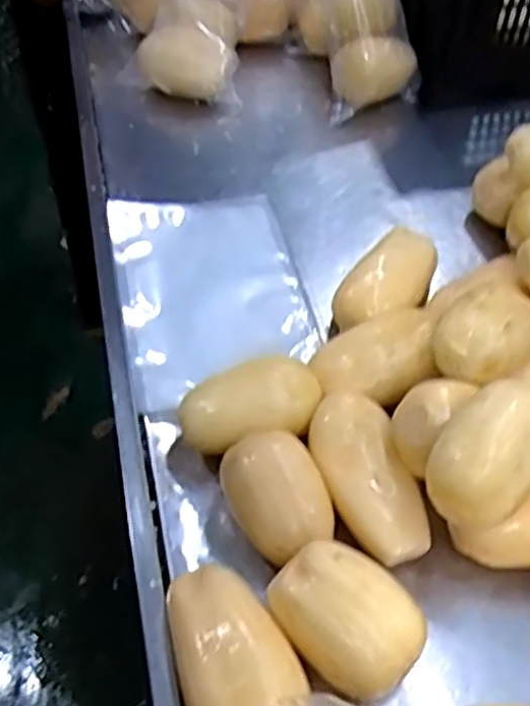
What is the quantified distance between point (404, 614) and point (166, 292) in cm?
43.6

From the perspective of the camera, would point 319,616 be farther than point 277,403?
No

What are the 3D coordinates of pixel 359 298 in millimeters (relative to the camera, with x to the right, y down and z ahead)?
(96, -55, 764)

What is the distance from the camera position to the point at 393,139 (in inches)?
40.35

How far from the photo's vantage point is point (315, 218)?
0.896 m

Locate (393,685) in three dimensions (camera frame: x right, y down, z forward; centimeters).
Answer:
(9.4, 24.2, 53.1)

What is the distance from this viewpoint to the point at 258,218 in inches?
35.14

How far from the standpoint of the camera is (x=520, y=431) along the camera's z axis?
0.544 meters

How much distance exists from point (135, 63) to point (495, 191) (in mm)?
514

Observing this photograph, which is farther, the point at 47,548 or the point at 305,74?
the point at 47,548

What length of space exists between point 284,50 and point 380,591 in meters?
0.844

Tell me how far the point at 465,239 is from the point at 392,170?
166 mm

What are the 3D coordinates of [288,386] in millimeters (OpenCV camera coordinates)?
(21, 30, 671)

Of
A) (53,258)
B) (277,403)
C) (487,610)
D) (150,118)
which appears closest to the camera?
(487,610)

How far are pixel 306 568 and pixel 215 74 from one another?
0.732 m

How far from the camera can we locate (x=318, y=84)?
3.674 ft

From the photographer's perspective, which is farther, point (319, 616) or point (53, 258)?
point (53, 258)

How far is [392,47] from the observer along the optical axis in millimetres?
974

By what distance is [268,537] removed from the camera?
599 millimetres

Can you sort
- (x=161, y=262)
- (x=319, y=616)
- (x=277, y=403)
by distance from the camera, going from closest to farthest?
(x=319, y=616) < (x=277, y=403) < (x=161, y=262)

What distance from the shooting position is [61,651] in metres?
1.345

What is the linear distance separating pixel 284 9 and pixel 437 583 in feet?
2.728

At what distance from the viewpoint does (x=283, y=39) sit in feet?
3.641
